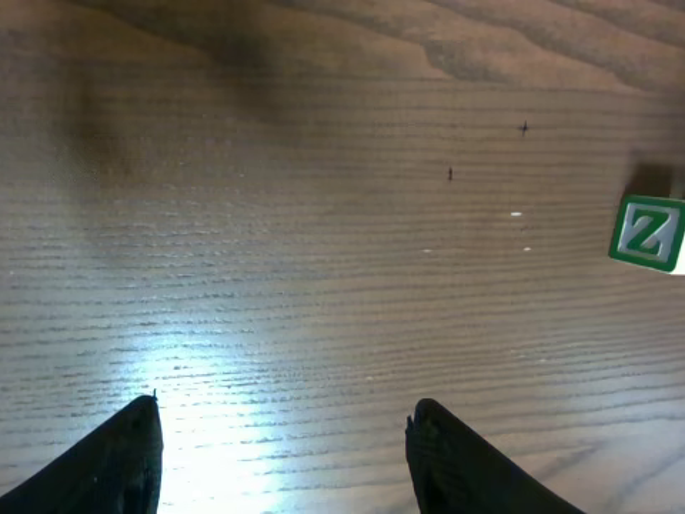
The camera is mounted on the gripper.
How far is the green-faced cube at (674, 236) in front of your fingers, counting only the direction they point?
104 mm
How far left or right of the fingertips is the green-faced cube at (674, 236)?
right by 161 mm
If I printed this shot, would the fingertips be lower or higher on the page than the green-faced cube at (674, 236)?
lower
